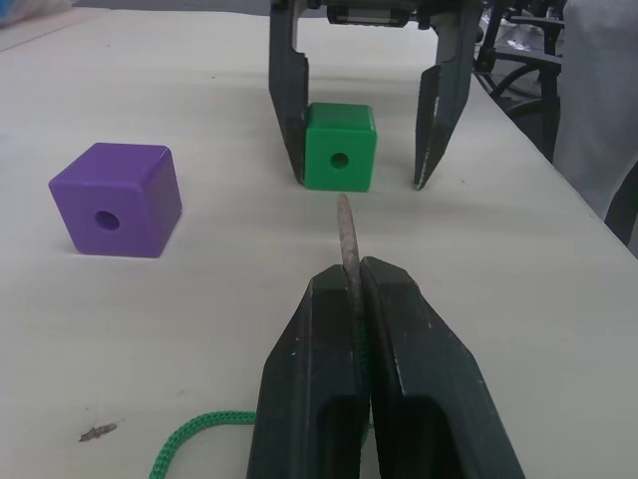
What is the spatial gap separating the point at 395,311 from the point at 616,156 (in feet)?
2.676

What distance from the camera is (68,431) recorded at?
90 millimetres

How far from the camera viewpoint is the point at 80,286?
0.126 meters

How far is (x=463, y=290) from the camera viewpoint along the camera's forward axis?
0.424ft

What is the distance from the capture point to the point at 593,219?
0.168 meters

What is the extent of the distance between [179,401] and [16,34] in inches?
18.24

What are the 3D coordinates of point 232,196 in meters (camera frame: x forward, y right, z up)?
(0.169, -0.037, 0.018)

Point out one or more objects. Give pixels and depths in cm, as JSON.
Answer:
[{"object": "dark green block", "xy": [339, 149], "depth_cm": 16.1}]

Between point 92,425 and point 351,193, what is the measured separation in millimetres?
124

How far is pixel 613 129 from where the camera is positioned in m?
0.656

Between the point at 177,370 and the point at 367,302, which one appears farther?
the point at 177,370

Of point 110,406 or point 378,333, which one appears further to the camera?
point 110,406

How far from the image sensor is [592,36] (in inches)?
23.37

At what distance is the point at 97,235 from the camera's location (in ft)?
0.427

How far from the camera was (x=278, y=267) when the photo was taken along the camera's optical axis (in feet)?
0.444

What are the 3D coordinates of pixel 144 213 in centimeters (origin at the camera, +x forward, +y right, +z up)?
(12.5, -5.5, 0.8)

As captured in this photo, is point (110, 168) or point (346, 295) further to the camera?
point (110, 168)

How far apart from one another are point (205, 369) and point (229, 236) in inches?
2.28
